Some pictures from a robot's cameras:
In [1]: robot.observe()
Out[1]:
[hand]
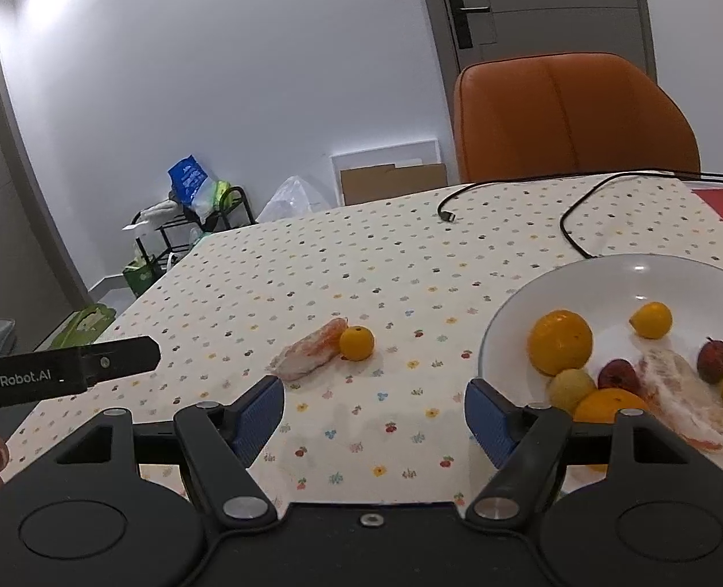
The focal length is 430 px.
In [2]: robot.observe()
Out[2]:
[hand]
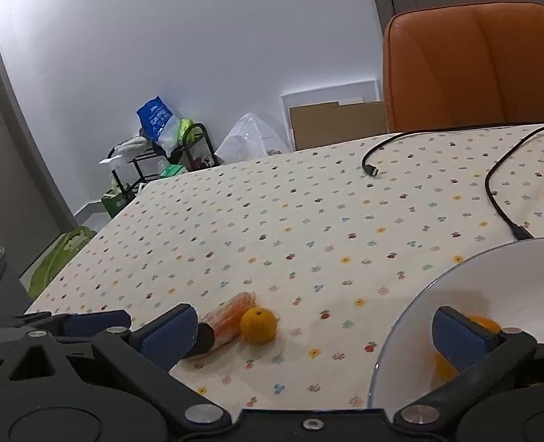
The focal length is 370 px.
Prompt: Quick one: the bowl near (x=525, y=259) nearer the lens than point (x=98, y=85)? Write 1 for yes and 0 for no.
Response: 1

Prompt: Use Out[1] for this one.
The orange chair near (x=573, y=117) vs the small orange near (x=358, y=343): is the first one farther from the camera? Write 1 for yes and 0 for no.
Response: 1

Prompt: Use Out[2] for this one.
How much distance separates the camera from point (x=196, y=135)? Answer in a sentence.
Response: The estimated depth of point (x=196, y=135) from the camera is 187.8cm.

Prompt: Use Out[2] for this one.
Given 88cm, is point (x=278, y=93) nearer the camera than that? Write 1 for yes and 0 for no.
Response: 0

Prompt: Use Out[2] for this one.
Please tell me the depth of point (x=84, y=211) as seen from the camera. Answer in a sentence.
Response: In camera coordinates, point (x=84, y=211) has a depth of 264.2cm.

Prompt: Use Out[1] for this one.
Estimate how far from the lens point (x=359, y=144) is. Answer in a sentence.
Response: Looking through the camera, point (x=359, y=144) is about 171.5cm away.

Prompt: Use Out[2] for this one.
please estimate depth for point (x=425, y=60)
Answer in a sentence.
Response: Judging by eye, point (x=425, y=60) is 48.2cm from the camera.

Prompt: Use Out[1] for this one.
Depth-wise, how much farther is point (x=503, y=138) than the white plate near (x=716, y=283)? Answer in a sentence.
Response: The additional distance from the camera to point (x=503, y=138), beyond the white plate near (x=716, y=283), is 36.1cm.

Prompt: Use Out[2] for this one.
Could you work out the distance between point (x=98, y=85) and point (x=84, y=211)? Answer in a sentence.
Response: The real-world distance between point (x=98, y=85) and point (x=84, y=211) is approximately 107.3cm.

